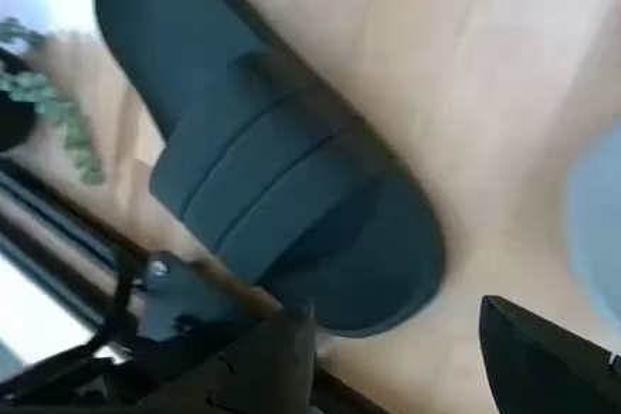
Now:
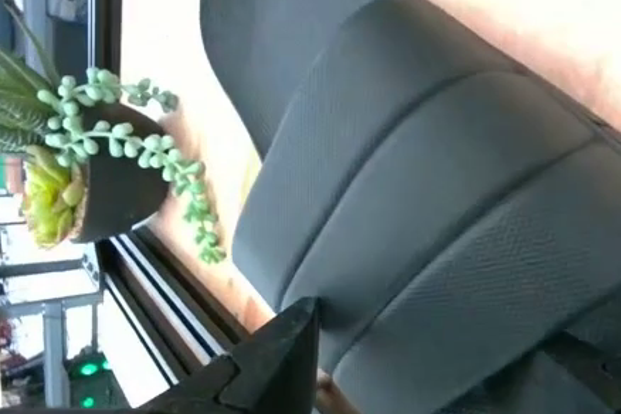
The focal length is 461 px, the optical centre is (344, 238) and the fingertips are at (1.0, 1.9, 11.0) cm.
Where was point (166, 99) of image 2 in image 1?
[33, 39]
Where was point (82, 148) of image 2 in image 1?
out of view
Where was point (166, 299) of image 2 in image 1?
[42, 216]
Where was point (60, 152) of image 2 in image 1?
out of view
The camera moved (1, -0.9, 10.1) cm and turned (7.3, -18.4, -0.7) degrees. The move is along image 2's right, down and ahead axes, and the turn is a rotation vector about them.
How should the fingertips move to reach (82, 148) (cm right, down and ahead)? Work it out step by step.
In image 1: out of view, so can't triangulate
Estimated depth ≈ 27.3 cm
Right of the camera ≈ -15.7 cm
Down from the camera ≈ -5.4 cm
Offset = (right, down, depth) − fingertips = (-15.7, -5.4, 27.3) − (1.0, 1.9, 11.0) = (-16.7, -7.3, 16.3) cm
Between the fingers? no
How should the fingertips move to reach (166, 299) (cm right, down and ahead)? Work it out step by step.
In image 1: (42, 216)
Lens distortion: small
Without the rotation = (42, 216) rotated by (-7.3, 18.4, 0.7) degrees = (222, 272)
Parallax in x = 222 − 166 = 56 px
Pixels from centre = 222 − 344 = -122 px
Depth = (focal length × move right − pixels from centre × move ahead) / parallax = (461 × 1 − (-122) × 10.1) / 56 = (461 − (-1232.2)) / 56 = 1693.2 / 56 = 30.2 cm
Right of the camera = (x − centre x) × depth / focal length = (166 − 344) × 30.2 / 461 = -11.7 cm
Down from the camera = (y − centre y) × depth / focal length = (299 − 238) × 30.2 / 461 = 4.0 cm
Offset = (right, down, depth) − fingertips = (-11.7, 4.0, 30.2) − (1.0, 1.9, 11.0) = (-12.7, 2.1, 19.2) cm
Between the fingers? no
